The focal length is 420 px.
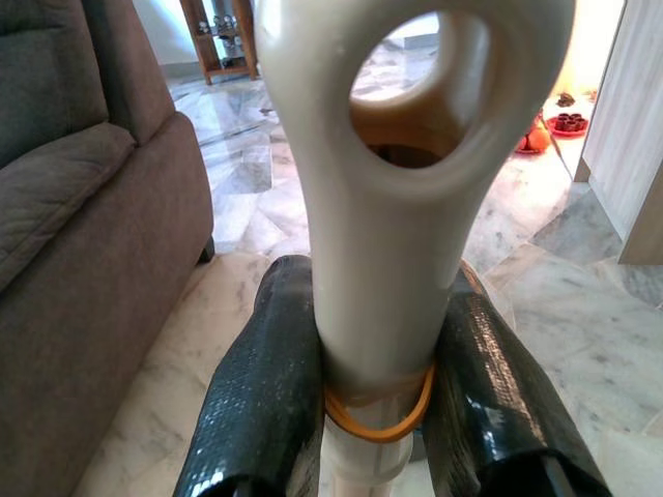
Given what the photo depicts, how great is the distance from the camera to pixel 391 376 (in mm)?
68

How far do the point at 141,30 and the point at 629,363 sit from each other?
125.7 cm

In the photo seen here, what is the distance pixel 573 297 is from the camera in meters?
1.001

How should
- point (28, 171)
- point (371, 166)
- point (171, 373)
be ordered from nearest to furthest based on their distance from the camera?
point (371, 166) < point (28, 171) < point (171, 373)

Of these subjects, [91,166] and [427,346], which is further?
[91,166]

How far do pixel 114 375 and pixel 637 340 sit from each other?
108.2cm

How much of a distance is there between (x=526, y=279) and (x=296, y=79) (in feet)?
3.693

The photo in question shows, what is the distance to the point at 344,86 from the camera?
2.53 inches

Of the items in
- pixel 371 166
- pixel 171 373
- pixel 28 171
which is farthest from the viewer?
pixel 171 373

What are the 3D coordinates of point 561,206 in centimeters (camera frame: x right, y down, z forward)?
(68.3, -11.9, 126.5)

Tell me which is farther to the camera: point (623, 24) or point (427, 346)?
point (623, 24)

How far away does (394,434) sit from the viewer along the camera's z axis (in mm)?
71

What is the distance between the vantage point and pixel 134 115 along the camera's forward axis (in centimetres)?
90.6

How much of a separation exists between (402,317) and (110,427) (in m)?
1.063

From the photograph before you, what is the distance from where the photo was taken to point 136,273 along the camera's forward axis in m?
0.869

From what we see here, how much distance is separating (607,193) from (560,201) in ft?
0.476

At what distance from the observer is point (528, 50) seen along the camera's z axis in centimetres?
5.7

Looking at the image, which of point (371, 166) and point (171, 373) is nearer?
point (371, 166)

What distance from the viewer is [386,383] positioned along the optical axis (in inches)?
2.69

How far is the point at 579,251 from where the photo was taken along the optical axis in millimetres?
1114

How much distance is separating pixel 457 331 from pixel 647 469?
0.904m

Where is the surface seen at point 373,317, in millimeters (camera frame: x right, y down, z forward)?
(5, 10, 60)

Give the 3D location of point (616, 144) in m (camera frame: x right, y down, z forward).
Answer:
(0.739, -0.267, 1.100)
